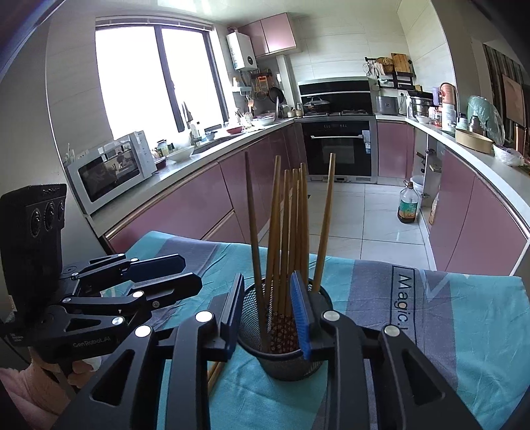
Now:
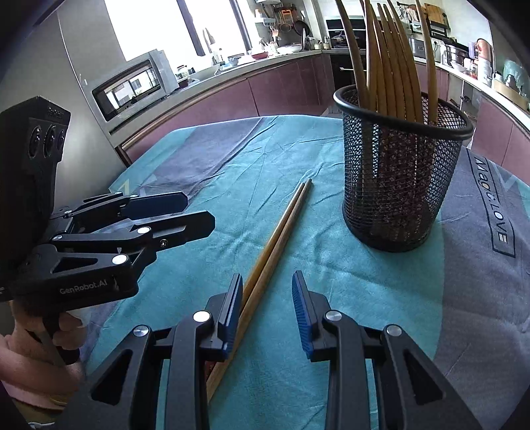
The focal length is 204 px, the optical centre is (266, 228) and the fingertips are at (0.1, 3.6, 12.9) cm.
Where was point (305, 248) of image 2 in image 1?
[231, 374]
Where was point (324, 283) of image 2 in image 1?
[240, 396]
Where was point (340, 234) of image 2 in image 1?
[253, 367]
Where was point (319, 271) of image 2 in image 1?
[238, 390]
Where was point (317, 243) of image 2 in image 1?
[238, 372]
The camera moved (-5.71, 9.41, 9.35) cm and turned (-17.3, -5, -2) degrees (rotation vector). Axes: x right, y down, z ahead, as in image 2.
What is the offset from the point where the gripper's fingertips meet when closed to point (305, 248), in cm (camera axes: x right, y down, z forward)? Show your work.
Match in image 1: (231, 374)
Lens distortion: too large to triangulate
Depth by eye ≈ 14.9 cm
Right of the camera = (x - centre x) · depth / focal length = (305 - 266) · 14.9 / 204 = 2.8 cm
Down from the camera = (y - centre y) · depth / focal length = (248 - 228) · 14.9 / 204 = 1.5 cm
Offset = (right, down, depth) - fingertips = (2.8, 1.5, 14.9) - (0.1, 3.6, 12.9) = (2.7, -2.1, 2.0) cm
Is that point where the fingertips would close? no
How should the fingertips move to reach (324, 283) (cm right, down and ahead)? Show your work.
Match in image 1: (240, 396)
Lens distortion: too large to triangulate
Depth by eye ≈ 12.9 cm
Right of the camera ≈ 3.8 cm
Down from the camera ≈ 3.6 cm
Offset = (right, down, depth) - fingertips = (3.8, 3.6, 12.9) - (0.1, 3.6, 12.9) = (3.7, 0.0, 0.0) cm
Is that point where the fingertips would close? maybe
